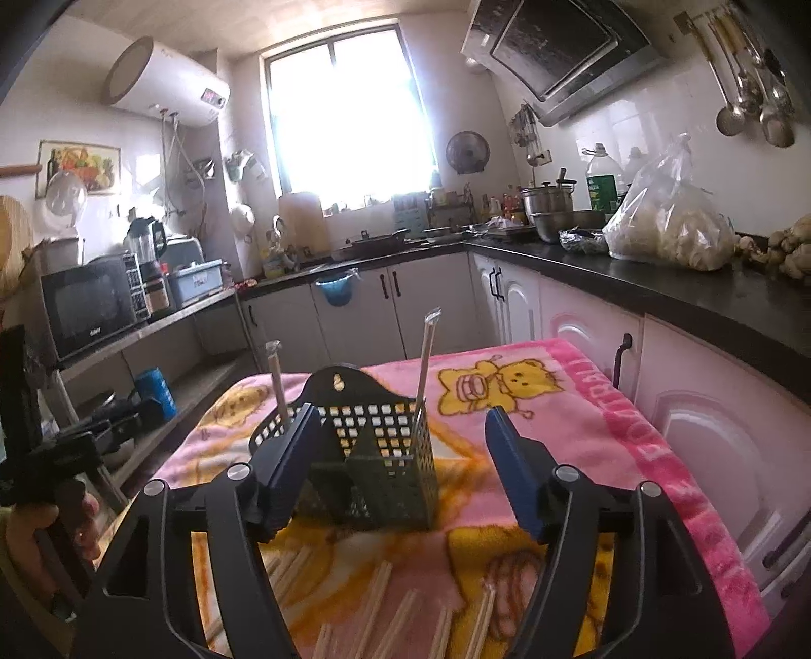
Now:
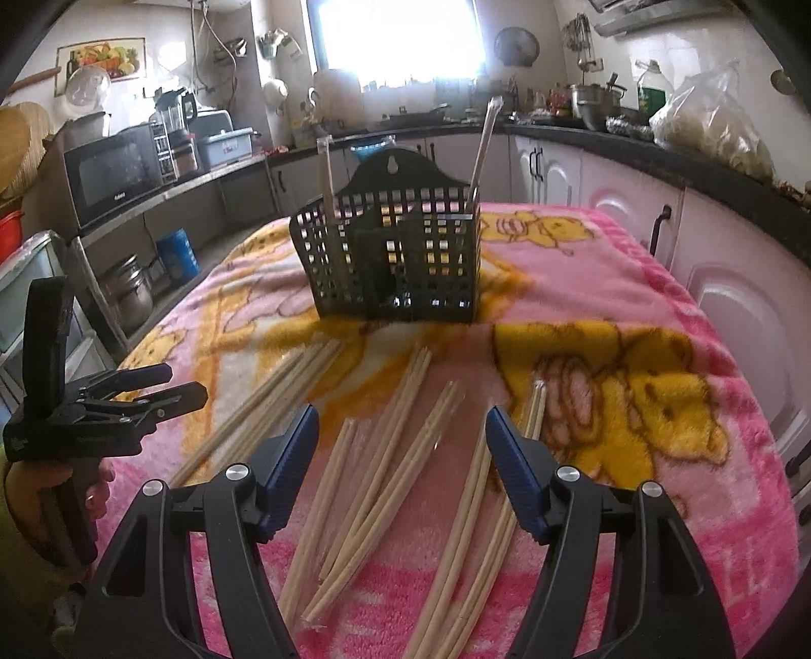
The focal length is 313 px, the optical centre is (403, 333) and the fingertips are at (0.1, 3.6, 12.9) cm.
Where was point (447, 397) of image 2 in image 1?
[407, 605]
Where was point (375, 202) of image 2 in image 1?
[328, 416]
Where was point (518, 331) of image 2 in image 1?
[470, 537]
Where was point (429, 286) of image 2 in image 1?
[384, 505]
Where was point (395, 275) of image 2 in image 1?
[353, 493]
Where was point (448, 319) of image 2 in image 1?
[406, 528]
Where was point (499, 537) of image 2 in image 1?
out of view
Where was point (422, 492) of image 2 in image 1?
out of view
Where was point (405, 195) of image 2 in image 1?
[355, 411]
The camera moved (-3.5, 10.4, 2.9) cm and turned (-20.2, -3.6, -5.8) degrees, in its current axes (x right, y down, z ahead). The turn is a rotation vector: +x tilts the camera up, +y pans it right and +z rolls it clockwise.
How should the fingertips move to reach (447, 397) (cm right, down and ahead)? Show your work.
Same point in image 1: (407, 605)
Lens distortion: too large to triangulate
Depth by eye ≈ 22.8 cm
Right of the camera = (x - centre x) * depth / focal length = (447 - 403) * 22.8 / 313 = 3.2 cm
Down from the camera = (y - centre y) * depth / focal length = (397 - 333) * 22.8 / 313 = 4.7 cm
From the fingertips = (right, down, depth) - fingertips = (3.2, 4.7, 22.8) - (0.1, 3.6, 12.9) = (3.1, 1.1, 9.9) cm
Between the fingers? no
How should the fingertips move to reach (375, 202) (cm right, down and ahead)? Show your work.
Same point in image 1: (328, 416)
Lens distortion: too large to triangulate
Depth by eye ≈ 31.1 cm
Right of the camera ≈ -3.0 cm
Down from the camera ≈ -14.0 cm
From the fingertips = (right, down, depth) - fingertips = (-3.0, -14.0, 31.1) - (0.1, 3.6, 12.9) = (-3.1, -17.6, 18.2) cm
Between the fingers? no
